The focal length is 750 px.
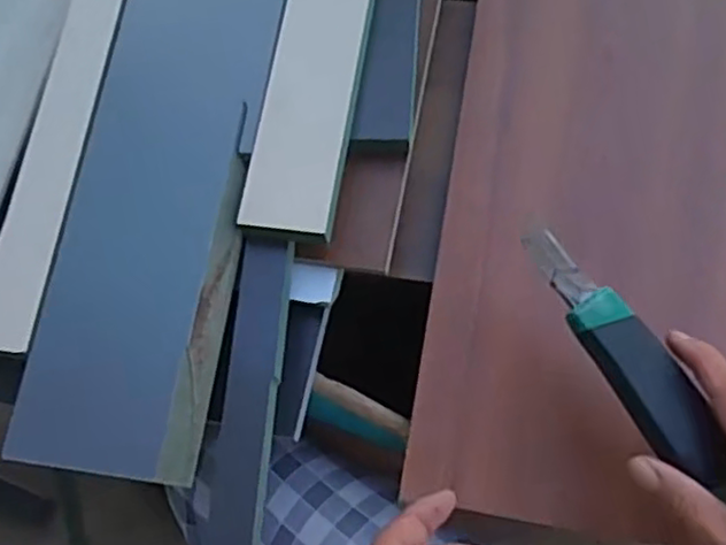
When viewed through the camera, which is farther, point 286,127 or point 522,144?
point 522,144

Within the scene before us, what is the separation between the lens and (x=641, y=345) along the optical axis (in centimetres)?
36.2

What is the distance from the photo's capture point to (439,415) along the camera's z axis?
42.4cm

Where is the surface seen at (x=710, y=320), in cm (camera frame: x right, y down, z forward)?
(19.4, 2.7, 42.8)

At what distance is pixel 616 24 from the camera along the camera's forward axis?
0.501 meters

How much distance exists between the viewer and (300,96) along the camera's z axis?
0.430m

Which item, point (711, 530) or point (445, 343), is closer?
point (711, 530)

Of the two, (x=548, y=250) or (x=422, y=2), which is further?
(x=422, y=2)

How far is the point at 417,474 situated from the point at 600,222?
0.183 m

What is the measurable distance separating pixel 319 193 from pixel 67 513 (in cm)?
75.1

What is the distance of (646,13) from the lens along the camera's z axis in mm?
501

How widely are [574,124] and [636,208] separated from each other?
68 mm

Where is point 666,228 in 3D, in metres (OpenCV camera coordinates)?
(0.178, -0.026, 0.448)

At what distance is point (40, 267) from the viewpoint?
40.5 centimetres

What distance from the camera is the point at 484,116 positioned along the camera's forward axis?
1.606 feet

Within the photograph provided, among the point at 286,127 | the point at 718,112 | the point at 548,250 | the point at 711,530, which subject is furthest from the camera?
the point at 718,112

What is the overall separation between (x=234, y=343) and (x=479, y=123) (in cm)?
21.6

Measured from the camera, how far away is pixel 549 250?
37.4 cm

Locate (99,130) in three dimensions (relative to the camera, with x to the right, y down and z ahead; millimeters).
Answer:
(-153, -82, 431)

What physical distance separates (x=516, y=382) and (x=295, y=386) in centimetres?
12.3

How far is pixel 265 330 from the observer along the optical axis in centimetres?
40.1

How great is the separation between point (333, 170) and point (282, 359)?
0.107 m

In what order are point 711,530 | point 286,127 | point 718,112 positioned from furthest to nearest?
point 718,112 > point 286,127 > point 711,530
